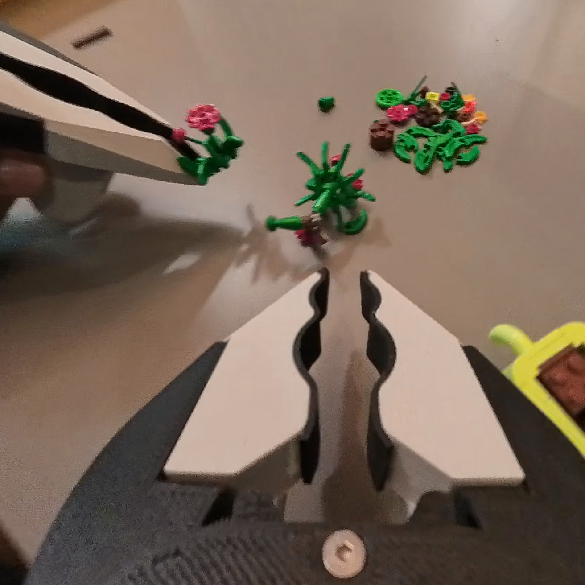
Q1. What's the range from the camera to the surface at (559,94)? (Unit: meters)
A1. 0.229

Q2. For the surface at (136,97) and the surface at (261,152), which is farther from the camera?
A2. surface at (136,97)

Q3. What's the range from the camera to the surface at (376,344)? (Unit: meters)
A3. 0.103

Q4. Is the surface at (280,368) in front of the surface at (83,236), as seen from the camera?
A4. Yes.

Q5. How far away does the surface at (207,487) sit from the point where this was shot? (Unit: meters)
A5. 0.064

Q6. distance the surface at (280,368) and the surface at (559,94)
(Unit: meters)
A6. 0.284

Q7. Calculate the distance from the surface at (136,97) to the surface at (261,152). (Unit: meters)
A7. 0.113

